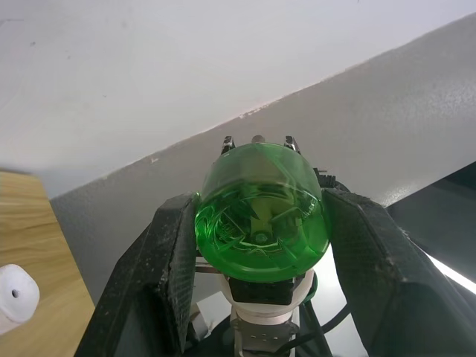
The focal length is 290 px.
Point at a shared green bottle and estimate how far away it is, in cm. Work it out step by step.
Pixel: (262, 227)
Edges: (262, 143), (262, 281)
Apparent size = 281 - 143 = 138 px
True size ≈ 5.0 cm
Depth = focal length × true size / apparent size = 290 × 5.0 / 138 = 10.5 cm
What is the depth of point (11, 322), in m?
0.274
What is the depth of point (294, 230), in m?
0.098
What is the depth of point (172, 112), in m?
0.538
